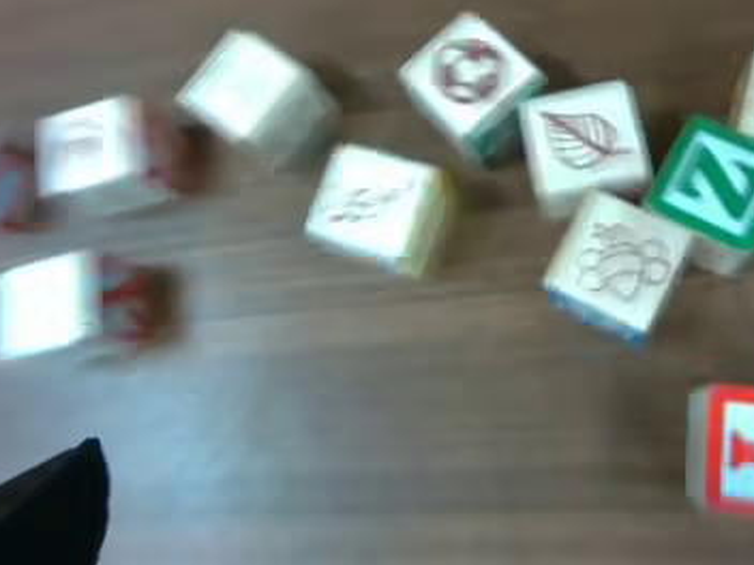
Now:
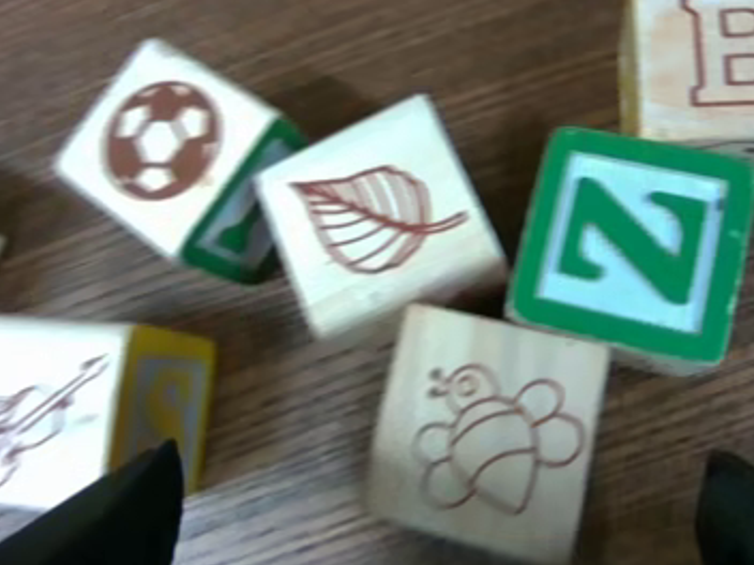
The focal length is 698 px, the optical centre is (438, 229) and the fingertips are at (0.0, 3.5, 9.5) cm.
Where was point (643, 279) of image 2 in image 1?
[721, 203]
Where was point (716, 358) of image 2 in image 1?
[749, 250]
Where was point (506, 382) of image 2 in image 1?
[636, 236]
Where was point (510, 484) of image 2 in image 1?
[626, 286]
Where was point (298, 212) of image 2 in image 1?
[541, 128]
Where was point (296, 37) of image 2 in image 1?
[540, 25]
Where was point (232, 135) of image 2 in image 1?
[508, 77]
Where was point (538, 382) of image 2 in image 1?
[653, 240]
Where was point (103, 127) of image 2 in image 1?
[433, 55]
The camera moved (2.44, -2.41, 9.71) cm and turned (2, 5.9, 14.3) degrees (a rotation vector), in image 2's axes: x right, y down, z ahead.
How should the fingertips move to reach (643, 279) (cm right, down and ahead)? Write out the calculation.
Match in image 1: (721, 203)
Lens distortion: small
With the camera's turn undone = (721, 203) rotated by (-2, -5.9, -14.3) degrees = (629, 170)
Parallax in y = 170 - 279 = -109 px
Pixels from centre = 170 - 229 = -59 px
Depth = (focal length * move down - pixels from centre * move ahead) / parallax = (698 * (-2.41) - (-59) * 9.71) / (-109) = (-1682.18 - (-572.89)) / (-109) = -1109.29 / (-109) = 10.2 cm
Right of the camera = (x - centre x) * depth / focal length = (643 - 438) * 10.2 / 698 = 3.0 cm
Down from the camera = (y - centre y) * depth / focal length = (279 - 229) * 10.2 / 698 = 0.7 cm
Offset = (right, down, depth) - fingertips = (3.0, 0.7, 10.2) - (0.0, 3.5, 9.5) = (3.0, -2.8, 0.7) cm
If I closed now, would that point be between the fingertips? no
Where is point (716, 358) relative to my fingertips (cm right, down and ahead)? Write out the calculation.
Match in image 1: (749, 250)
Lens distortion: small
With the camera's turn undone = (749, 250) rotated by (-2, -5.9, -14.3) degrees = (666, 207)
Parallax in y = 207 - 358 = -151 px
Pixels from centre = 207 - 229 = -22 px
Depth = (focal length * move down - pixels from centre * move ahead) / parallax = (698 * (-2.41) - (-22) * 9.71) / (-151) = (-1682.18 - (-213.62)) / (-151) = -1468.56 / (-151) = 9.7 cm
Right of the camera = (x - centre x) * depth / focal length = (716 - 438) * 9.7 / 698 = 3.9 cm
Down from the camera = (y - centre y) * depth / focal length = (358 - 229) * 9.7 / 698 = 1.8 cm
Offset = (right, down, depth) - fingertips = (3.9, 1.8, 9.7) - (0.0, 3.5, 9.5) = (3.9, -1.7, 0.2) cm
If I closed now, would that point be between the fingertips? maybe
